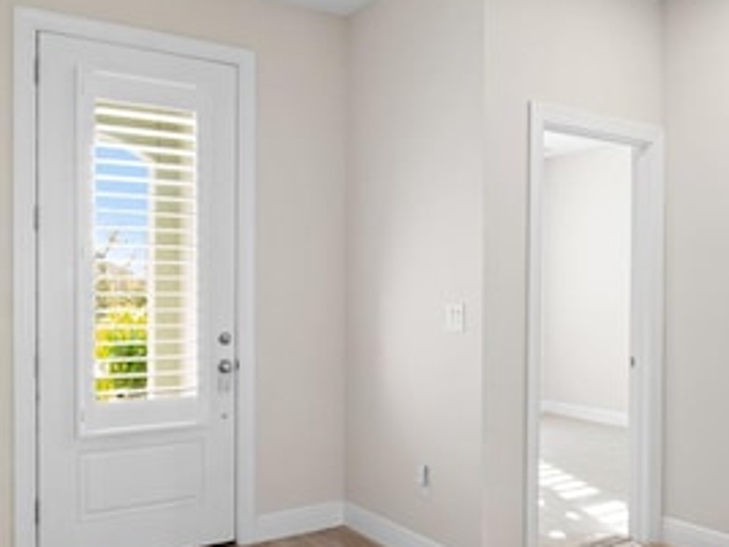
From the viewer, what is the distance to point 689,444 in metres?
3.60

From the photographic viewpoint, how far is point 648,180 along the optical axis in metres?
3.79

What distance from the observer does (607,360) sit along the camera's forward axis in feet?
25.0

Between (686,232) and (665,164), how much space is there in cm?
38

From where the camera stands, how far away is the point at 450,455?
11.0 feet

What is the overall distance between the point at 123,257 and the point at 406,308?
1.35 m

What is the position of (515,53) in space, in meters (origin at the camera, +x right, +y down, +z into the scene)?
(0.67, -0.95, 3.32)

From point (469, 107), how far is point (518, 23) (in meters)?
0.43

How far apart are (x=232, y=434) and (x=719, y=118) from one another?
2848mm

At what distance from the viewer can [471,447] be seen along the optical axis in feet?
10.6

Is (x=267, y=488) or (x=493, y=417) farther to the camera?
(x=267, y=488)

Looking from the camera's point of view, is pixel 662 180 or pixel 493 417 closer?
pixel 493 417

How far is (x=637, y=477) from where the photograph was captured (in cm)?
376

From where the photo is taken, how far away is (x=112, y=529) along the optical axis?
11.5 feet

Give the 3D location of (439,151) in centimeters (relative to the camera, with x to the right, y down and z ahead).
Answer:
(36, -55, 348)

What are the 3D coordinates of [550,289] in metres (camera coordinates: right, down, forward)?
(2.13, 0.21, 8.40)

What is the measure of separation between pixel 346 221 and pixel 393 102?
729 mm

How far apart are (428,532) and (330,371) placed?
1.08 meters

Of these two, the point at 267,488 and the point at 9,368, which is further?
the point at 267,488

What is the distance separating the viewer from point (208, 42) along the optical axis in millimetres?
3858

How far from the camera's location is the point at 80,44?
11.6ft
